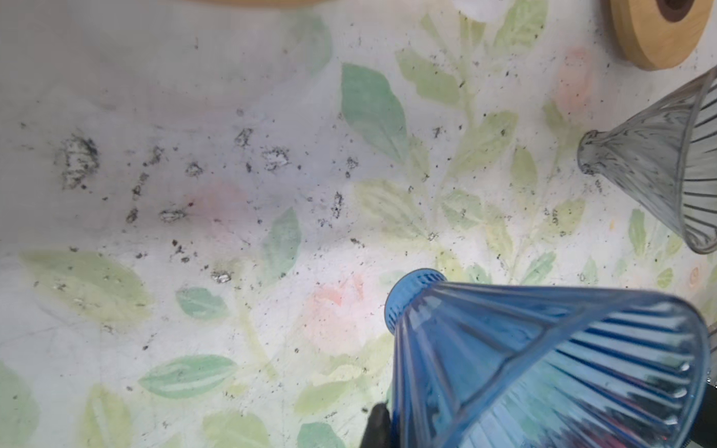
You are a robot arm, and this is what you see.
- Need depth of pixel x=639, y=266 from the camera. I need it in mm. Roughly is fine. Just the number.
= 313
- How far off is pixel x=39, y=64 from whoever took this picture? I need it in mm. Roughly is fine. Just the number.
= 133
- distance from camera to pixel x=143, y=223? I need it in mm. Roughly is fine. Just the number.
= 152
